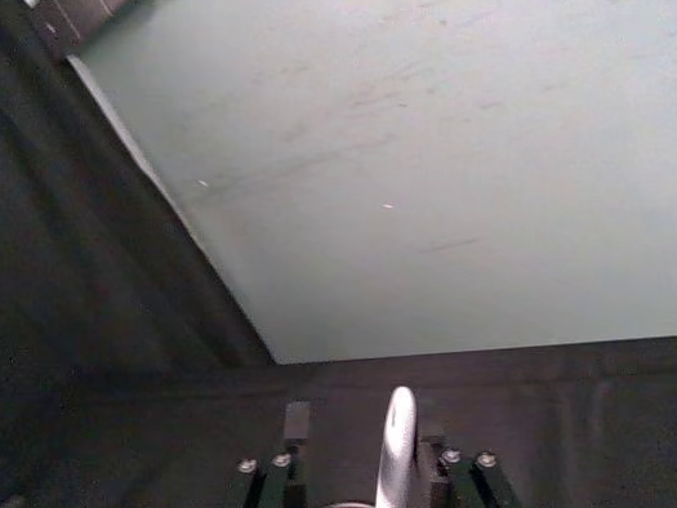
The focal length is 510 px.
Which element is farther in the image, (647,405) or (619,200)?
(619,200)

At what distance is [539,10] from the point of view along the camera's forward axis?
0.556m

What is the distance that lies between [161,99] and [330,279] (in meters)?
0.425

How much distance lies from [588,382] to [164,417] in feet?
1.561

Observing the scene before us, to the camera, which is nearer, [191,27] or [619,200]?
[619,200]

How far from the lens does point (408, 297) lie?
865 mm

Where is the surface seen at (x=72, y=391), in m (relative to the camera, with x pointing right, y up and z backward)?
(-0.442, -0.229, -0.840)

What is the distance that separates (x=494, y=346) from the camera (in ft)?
2.783

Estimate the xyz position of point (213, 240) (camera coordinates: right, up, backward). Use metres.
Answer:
(-0.244, 0.027, -0.987)

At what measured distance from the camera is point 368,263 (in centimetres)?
85.9

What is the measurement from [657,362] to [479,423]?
132 mm

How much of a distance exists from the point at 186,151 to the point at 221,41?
0.731 feet

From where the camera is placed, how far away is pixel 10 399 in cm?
84.6

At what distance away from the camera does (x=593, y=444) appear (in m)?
0.337

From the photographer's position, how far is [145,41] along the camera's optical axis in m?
0.790

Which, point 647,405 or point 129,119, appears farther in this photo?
point 129,119

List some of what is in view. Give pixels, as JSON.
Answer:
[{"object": "handle", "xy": [395, 466]}]

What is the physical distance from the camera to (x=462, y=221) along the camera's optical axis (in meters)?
0.744
